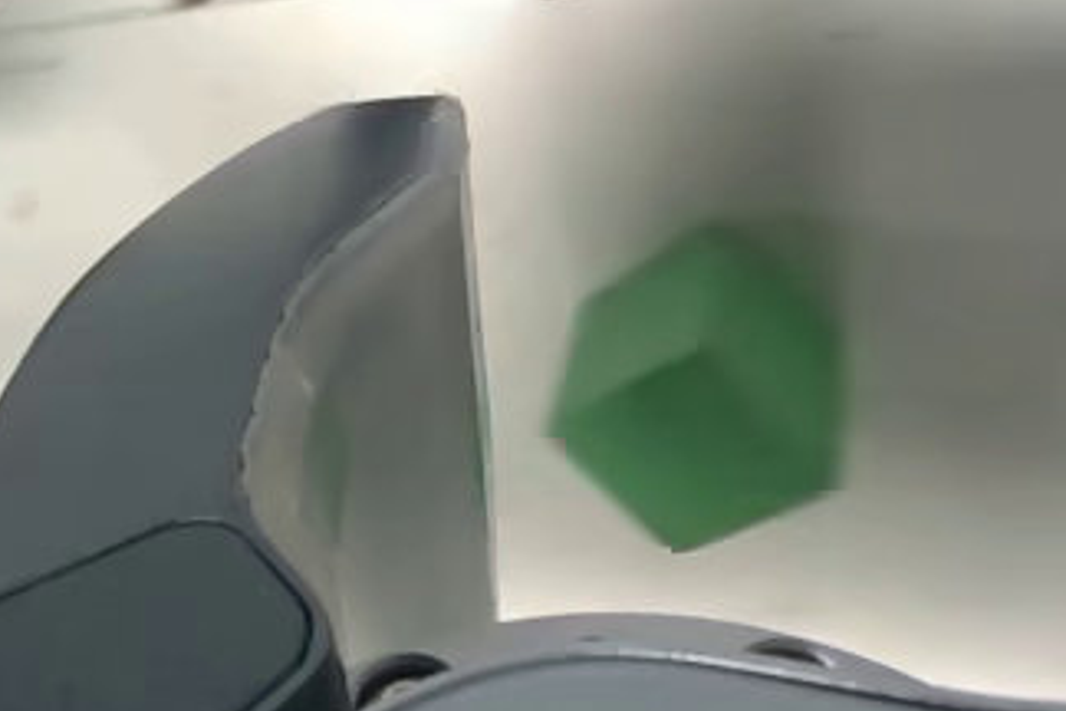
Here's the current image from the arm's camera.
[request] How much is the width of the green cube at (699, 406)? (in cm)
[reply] About 5.9cm, judging by the image.
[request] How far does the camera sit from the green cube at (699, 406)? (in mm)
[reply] About 230mm from the camera.
